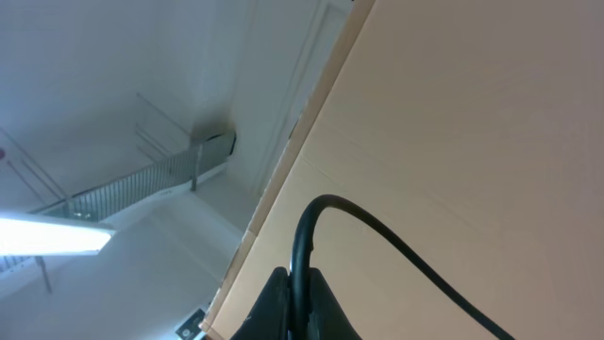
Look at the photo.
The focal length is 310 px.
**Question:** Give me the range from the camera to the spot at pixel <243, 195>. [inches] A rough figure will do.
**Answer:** 124

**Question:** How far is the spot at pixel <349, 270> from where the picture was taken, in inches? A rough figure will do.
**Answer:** 27

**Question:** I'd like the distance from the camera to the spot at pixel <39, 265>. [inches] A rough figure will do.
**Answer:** 81

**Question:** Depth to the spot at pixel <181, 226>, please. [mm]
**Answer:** 2833

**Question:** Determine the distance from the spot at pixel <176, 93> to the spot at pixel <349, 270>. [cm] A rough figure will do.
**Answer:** 239

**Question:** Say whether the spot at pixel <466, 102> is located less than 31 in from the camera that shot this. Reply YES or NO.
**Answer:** YES

